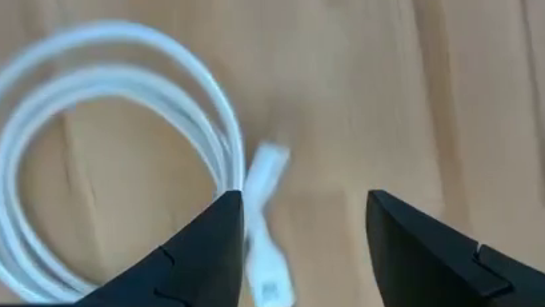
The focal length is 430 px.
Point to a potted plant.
No potted plant in this image.
Does this frame include the coil? Reply YES or NO.
YES.
Please give distance of the surface at (531, 131) from the surface at (491, 6).
58 mm.
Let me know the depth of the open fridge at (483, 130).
Open fridge not visible.
